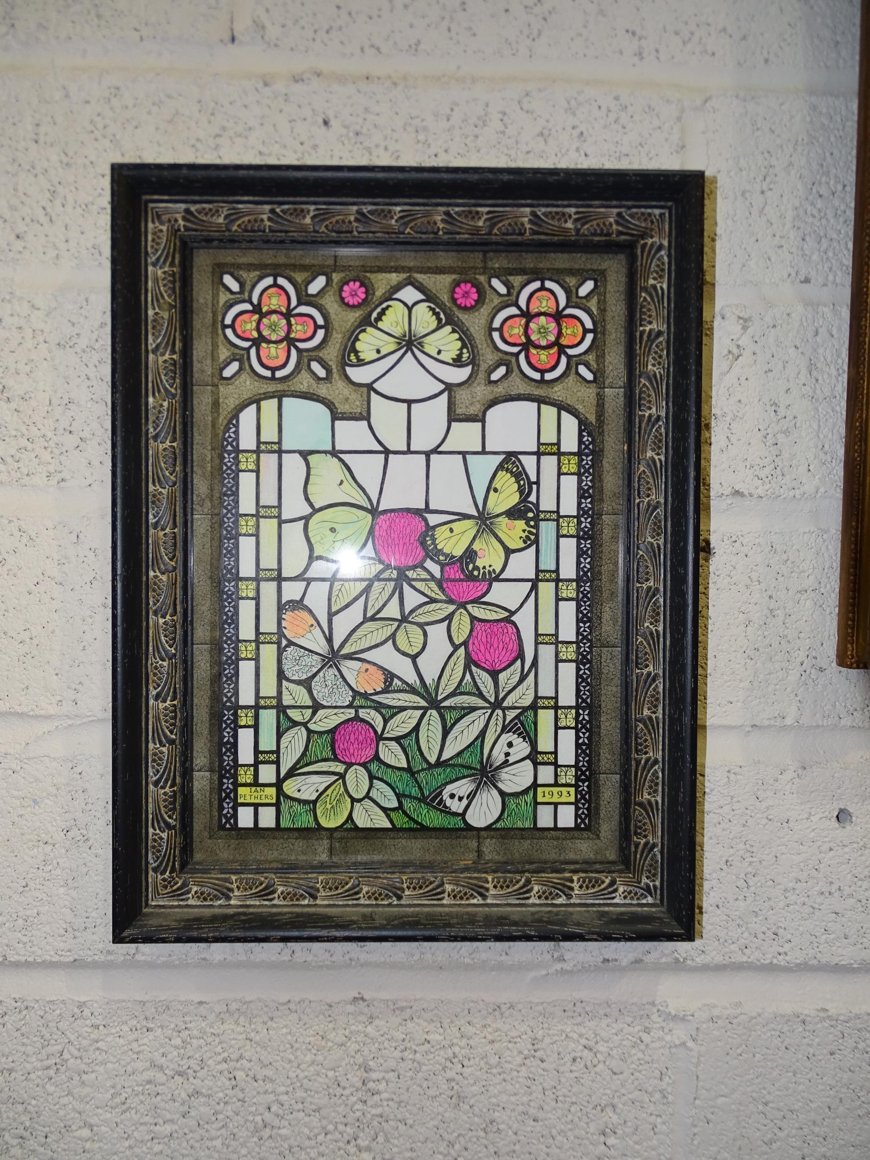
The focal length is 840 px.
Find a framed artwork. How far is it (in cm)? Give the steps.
Pixel: (402, 553)
Endpoints: (402, 170), (409, 936)
Size in pixels = √((409 − 402)² + (936 − 170)²) = 766 px
Real size ≈ 41.0 cm
Depth = focal length × real size / size in pixels = 840 × 41.0 / 766 = 45.0 cm
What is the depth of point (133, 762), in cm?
44.0
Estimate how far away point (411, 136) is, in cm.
44.6
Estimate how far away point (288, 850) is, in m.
0.45
